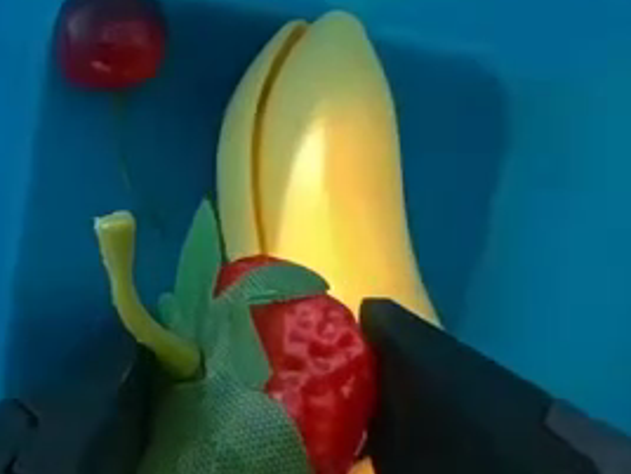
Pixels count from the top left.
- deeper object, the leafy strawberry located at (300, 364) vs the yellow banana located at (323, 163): The yellow banana.
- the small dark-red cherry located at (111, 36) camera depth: 13.2 centimeters.
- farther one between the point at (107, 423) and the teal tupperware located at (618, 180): The teal tupperware located at (618, 180).
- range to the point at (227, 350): 8.9 centimeters.
